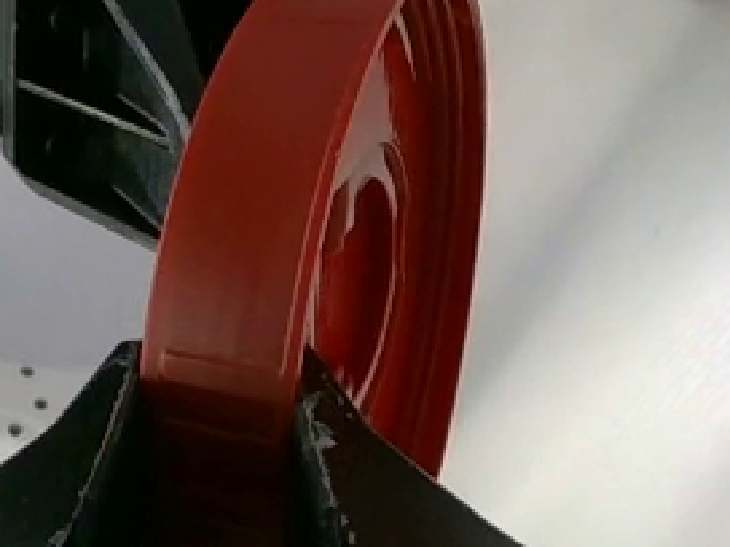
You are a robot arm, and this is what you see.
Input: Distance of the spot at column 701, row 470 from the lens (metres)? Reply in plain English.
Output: Seen from the camera, the spot at column 701, row 470 lies at a depth of 0.393 metres.
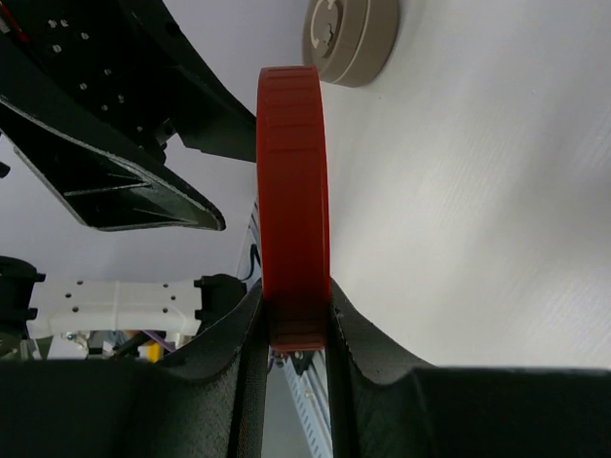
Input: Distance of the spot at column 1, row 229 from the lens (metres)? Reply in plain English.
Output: Seen from the camera, the spot at column 1, row 229 lies at a depth of 0.692 metres.
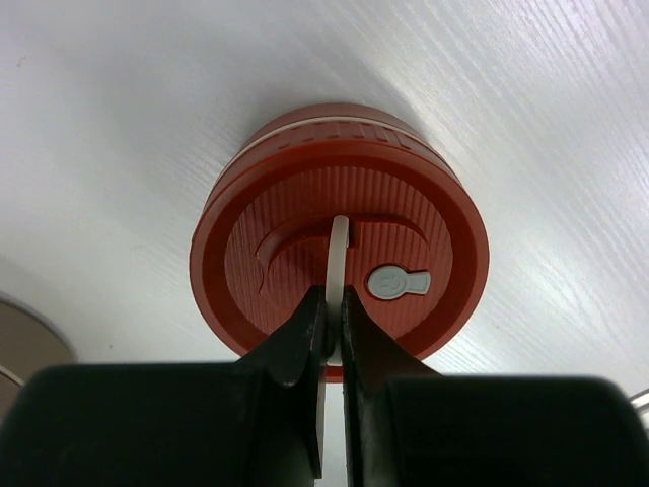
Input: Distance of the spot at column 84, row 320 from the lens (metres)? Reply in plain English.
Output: Seen from the camera, the spot at column 84, row 320 lies at a depth of 0.248 metres.
